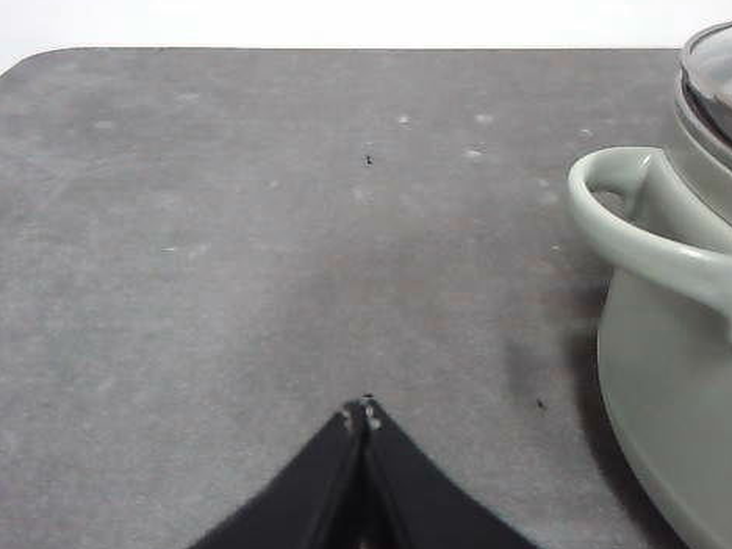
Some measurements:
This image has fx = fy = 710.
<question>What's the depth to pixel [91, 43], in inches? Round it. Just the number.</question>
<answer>30</answer>
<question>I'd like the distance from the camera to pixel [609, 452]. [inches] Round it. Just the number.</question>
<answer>11</answer>
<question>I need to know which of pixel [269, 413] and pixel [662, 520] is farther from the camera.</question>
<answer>pixel [269, 413]</answer>
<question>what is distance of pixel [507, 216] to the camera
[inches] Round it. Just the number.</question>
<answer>18</answer>
